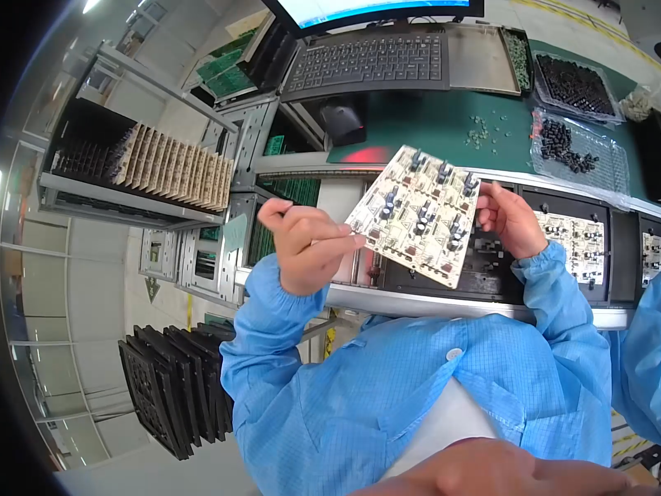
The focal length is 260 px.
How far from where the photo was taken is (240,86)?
0.718 m

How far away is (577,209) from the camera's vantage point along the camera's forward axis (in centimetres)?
32.9

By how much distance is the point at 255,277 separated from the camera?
1.109 feet

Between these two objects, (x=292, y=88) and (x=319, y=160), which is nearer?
(x=292, y=88)

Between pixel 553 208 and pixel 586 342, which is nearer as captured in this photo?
pixel 586 342

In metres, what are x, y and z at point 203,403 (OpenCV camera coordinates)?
(-0.329, 0.371, 0.483)

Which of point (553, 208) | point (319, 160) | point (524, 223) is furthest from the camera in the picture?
point (319, 160)

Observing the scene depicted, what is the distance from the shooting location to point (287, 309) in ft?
1.044

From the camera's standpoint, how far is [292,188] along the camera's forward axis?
89.3cm

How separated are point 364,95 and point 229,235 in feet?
1.718

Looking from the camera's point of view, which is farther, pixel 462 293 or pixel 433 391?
pixel 462 293

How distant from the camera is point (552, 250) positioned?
10.16 inches

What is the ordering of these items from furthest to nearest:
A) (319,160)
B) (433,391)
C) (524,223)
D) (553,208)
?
(319,160) > (553,208) > (524,223) > (433,391)

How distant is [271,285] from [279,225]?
0.307 ft

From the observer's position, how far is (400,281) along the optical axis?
0.462 meters

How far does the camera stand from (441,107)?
462 mm

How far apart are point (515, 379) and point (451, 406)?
0.077 meters

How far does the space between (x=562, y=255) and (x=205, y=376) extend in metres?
0.747

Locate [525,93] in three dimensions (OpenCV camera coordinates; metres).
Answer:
(0.421, -0.359, 0.366)

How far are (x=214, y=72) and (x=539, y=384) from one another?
1099 millimetres

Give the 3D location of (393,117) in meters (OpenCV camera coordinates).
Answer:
(0.133, -0.295, 0.507)

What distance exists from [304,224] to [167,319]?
238.8 cm

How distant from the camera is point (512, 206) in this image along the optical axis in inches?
11.09
